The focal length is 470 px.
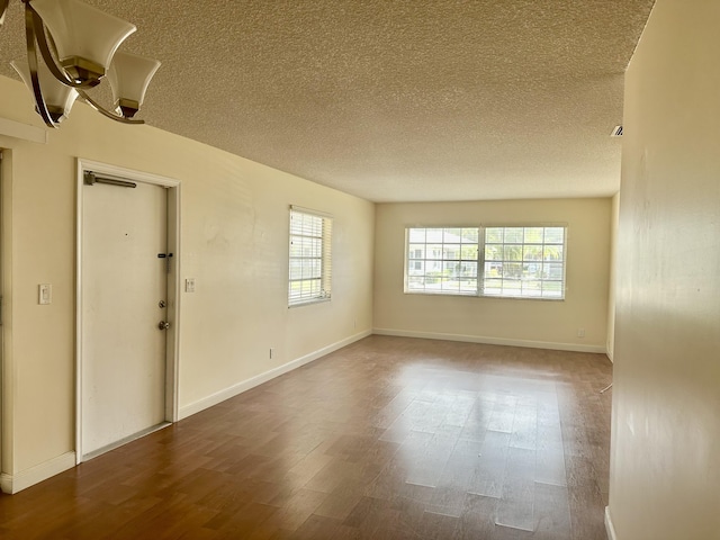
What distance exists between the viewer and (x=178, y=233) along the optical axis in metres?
3.80

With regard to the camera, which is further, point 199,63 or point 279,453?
point 279,453

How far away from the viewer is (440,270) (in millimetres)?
7891

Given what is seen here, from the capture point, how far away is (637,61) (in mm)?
2025

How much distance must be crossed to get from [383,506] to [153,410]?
2.13 metres

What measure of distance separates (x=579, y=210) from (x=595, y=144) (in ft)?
11.2

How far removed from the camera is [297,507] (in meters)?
2.56

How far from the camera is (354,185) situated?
617 cm

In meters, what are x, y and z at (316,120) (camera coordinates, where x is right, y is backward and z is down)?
(-0.30, -3.28, -1.05)

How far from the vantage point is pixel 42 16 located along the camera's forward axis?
122 cm

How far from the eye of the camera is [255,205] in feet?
15.8

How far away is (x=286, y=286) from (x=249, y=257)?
80 cm

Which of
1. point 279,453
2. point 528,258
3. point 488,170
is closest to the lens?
point 279,453

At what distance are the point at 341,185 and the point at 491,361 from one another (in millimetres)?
3082

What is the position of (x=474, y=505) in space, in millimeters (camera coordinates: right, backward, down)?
(634, -2598, 1308)

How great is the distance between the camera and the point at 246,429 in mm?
3705

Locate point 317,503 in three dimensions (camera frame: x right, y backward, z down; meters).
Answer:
(-0.24, -2.61, 1.30)

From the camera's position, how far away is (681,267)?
1.27 metres

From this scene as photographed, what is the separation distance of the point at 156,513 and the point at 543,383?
4172mm

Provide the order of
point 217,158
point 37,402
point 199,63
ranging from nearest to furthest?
point 199,63 → point 37,402 → point 217,158

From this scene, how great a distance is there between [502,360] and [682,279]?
5309 mm

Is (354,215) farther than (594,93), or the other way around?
(354,215)

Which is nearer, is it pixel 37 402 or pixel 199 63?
pixel 199 63
